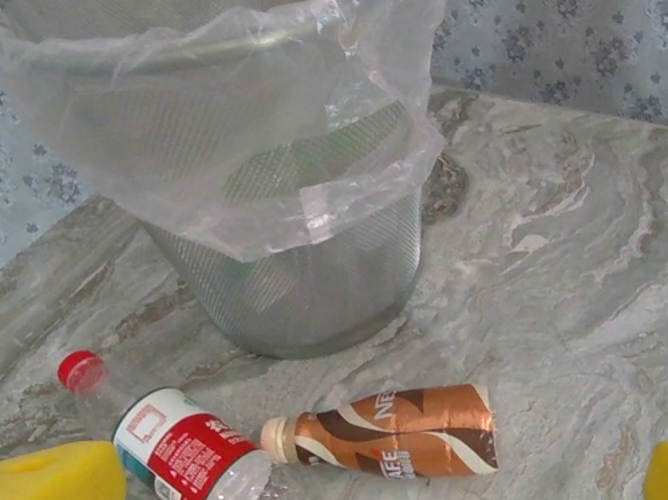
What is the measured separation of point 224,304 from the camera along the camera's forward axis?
399 mm

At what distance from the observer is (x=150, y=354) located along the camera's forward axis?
1.561ft

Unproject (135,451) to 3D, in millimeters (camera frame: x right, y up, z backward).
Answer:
(-131, -134, -350)

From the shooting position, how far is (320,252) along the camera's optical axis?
13.80 inches

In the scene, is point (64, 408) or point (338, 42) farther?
point (64, 408)

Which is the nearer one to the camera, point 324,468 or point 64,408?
point 324,468

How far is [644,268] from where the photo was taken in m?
0.45

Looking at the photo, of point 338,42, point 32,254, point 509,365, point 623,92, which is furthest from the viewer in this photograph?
point 623,92

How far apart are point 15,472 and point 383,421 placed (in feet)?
0.90

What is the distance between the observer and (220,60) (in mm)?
223

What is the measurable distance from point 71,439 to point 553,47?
68.1cm

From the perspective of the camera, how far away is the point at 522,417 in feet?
1.22

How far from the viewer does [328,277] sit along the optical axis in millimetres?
373

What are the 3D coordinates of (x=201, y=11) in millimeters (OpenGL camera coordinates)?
(-106, 193, -441)

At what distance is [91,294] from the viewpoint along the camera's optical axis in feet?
1.78

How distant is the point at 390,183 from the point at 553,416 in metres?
0.21

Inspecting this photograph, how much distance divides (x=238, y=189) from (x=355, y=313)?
170 millimetres

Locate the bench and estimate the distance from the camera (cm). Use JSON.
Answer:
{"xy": [582, 289], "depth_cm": 44.1}
